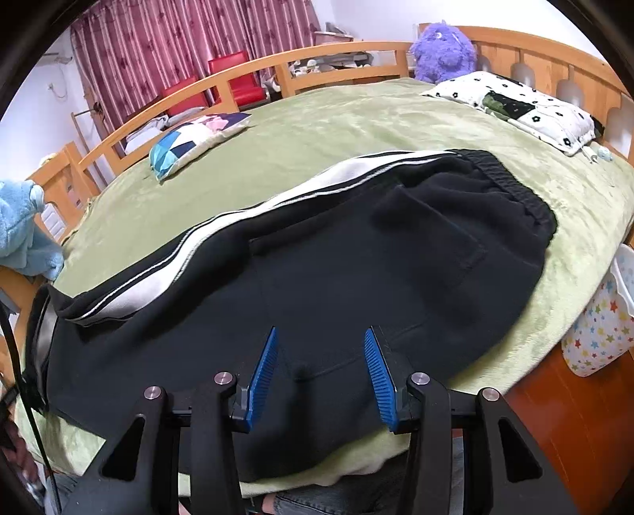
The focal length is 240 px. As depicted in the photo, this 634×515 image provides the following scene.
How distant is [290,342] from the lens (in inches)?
6.82

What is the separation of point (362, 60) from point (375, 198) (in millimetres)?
2204

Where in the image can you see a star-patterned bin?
[598, 329]

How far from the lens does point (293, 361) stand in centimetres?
16.2

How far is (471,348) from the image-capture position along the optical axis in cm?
12.0

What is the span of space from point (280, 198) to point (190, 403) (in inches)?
8.11

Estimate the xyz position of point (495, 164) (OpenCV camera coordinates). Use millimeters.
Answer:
(186, -112, 199)

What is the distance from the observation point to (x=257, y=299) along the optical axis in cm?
20.7

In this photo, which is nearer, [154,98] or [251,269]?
[251,269]

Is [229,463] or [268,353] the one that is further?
[268,353]

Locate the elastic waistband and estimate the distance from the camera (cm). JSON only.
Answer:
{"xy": [511, 186], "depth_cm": 17.7}

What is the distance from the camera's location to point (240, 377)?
0.258ft

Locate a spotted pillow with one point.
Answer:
(515, 103)

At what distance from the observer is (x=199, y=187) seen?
0.45 meters

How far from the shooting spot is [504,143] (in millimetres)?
366

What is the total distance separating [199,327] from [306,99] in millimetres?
984

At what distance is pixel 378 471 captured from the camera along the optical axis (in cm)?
12.5

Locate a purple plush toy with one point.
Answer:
[444,48]

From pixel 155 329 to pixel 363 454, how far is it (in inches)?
8.66

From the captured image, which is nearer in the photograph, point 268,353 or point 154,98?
point 268,353

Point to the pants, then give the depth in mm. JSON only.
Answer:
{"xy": [357, 269], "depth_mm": 205}

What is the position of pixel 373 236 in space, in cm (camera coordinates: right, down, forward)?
(4.8, -3.0, 22.6)
